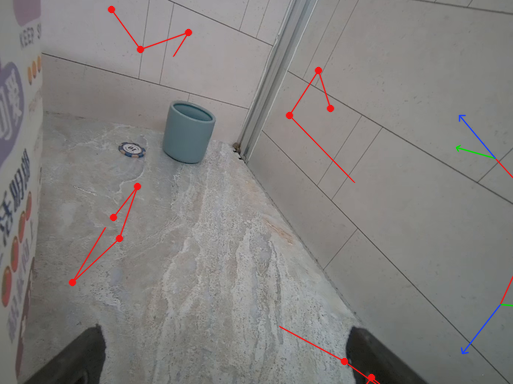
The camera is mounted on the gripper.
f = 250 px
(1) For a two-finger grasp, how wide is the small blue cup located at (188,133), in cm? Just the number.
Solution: 7.3
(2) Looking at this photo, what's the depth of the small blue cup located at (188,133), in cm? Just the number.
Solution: 38.7
